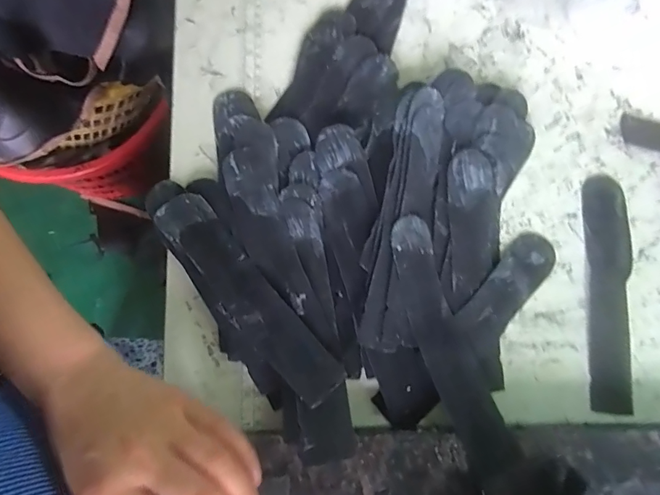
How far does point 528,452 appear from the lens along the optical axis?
0.300m

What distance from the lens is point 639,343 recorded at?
0.338m

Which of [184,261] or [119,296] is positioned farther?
[119,296]

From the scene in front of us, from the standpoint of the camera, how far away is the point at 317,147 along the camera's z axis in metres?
0.350

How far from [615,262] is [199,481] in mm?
340

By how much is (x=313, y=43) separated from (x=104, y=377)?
304 millimetres

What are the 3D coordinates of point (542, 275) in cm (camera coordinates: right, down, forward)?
(16.7, 2.2, 34.5)

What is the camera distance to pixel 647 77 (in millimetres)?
384

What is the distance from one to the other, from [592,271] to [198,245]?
31.0cm

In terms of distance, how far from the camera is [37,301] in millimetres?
287

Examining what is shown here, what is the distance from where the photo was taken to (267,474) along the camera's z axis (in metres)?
0.292

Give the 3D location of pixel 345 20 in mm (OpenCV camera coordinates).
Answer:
(13, -197, 381)

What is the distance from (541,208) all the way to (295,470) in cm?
27.5

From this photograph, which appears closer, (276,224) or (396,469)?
(396,469)

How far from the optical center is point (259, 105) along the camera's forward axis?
37.1 centimetres

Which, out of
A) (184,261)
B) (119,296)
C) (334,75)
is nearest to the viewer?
(184,261)

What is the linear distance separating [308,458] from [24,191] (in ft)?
3.607

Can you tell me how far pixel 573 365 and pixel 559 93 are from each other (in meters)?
0.229

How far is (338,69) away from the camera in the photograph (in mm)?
369

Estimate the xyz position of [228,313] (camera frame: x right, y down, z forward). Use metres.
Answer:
(-0.074, 0.048, 0.321)

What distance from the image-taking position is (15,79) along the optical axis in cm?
62.0

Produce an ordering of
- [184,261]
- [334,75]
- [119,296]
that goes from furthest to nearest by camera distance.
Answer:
[119,296] > [334,75] > [184,261]
